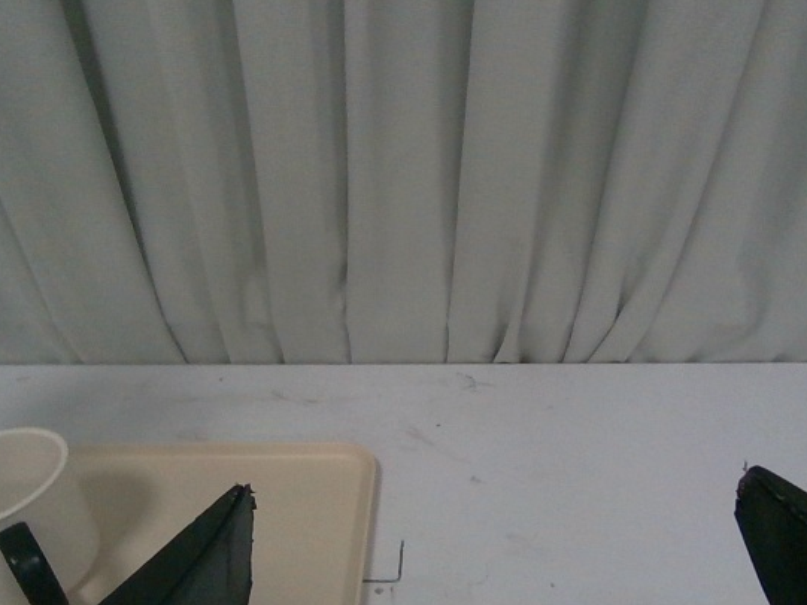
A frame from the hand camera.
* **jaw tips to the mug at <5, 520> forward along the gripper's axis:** 16 centimeters
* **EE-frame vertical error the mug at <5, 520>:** down 17 centimeters
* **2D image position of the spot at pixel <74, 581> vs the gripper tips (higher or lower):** lower
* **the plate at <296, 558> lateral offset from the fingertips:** left 10 centimeters
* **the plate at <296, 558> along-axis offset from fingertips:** 21 centimeters
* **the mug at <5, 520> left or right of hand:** left
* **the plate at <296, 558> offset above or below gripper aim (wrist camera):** down 26 centimeters
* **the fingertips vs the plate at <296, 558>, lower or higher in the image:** higher
